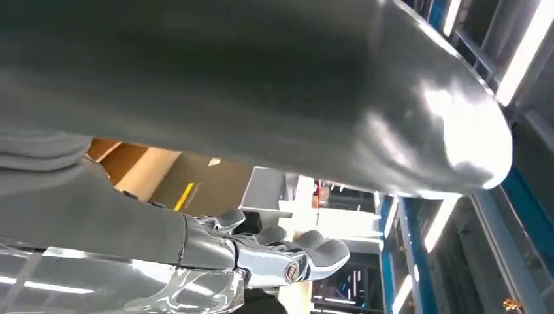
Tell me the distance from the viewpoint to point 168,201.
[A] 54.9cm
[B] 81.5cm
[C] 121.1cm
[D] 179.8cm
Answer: [A]
